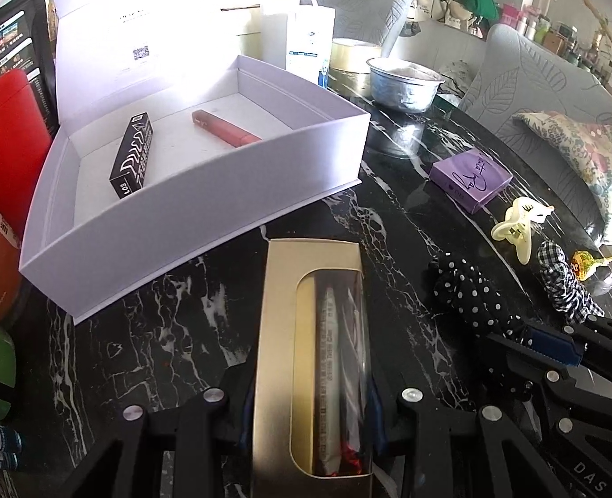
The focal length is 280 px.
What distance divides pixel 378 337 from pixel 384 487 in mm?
77

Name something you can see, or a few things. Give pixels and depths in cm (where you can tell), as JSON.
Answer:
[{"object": "tape roll", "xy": [356, 54], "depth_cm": 37.1}, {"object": "black carton", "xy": [132, 155], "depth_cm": 17.8}, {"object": "white-blue carton", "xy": [306, 36], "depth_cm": 22.5}, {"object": "open white box", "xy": [204, 210], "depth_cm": 13.9}, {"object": "gold windowed box", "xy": [313, 372], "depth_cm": 8.0}, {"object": "floral cushion", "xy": [593, 161]}]

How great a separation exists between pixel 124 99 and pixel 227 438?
32.5 centimetres

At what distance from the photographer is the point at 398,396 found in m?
0.074

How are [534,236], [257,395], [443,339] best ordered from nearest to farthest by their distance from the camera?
[257,395] < [443,339] < [534,236]

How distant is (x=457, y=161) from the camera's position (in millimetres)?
211

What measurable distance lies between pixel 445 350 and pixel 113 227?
181 millimetres

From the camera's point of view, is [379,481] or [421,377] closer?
[379,481]

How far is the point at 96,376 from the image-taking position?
0.107 metres

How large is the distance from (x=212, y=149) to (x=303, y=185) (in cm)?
10.6

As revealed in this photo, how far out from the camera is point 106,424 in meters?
0.092

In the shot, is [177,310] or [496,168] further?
[496,168]

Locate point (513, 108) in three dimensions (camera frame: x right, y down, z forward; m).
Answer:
(0.407, -0.291, 0.376)

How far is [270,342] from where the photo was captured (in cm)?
8.5

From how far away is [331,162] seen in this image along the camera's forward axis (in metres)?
0.170

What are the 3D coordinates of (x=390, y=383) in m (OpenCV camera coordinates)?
(0.029, 0.045, 0.082)

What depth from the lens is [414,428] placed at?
6.0 centimetres

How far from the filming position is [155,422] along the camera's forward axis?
0.205ft
